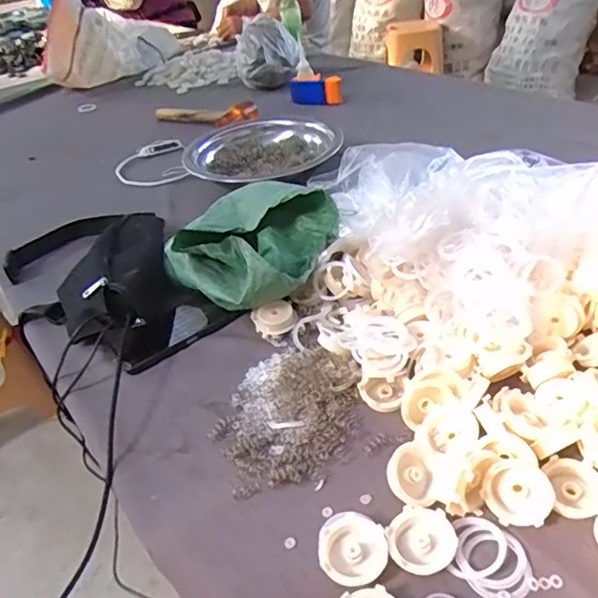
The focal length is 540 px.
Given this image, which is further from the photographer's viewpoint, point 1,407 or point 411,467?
point 1,407

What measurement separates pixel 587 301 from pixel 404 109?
2.951ft

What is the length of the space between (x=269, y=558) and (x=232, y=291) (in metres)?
0.337

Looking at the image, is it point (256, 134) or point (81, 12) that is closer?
point (256, 134)

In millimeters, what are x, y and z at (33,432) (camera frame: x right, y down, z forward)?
(-768, 388, 1580)

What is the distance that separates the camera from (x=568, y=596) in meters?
0.400

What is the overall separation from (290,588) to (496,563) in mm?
163

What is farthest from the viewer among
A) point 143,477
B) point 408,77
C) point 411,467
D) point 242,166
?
point 408,77

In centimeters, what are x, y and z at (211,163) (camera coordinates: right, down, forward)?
(-17.6, -27.5, 109.5)

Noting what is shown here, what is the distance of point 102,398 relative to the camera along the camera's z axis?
2.166 feet

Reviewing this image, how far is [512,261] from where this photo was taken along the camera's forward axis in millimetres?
601

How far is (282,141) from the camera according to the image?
1.128 metres

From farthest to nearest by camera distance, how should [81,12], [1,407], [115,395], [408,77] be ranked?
[81,12]
[1,407]
[408,77]
[115,395]

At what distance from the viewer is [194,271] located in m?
0.728

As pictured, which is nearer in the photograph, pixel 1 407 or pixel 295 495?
pixel 295 495

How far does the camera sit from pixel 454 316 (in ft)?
1.942

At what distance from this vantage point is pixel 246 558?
17.75 inches

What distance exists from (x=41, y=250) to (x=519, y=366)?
0.796 metres

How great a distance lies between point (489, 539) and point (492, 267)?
0.295 m

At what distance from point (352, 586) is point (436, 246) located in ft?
1.310

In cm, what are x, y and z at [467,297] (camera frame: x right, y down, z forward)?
(19.1, -0.2, 60.6)

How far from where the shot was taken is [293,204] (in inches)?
29.86

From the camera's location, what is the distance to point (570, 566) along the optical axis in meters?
0.416
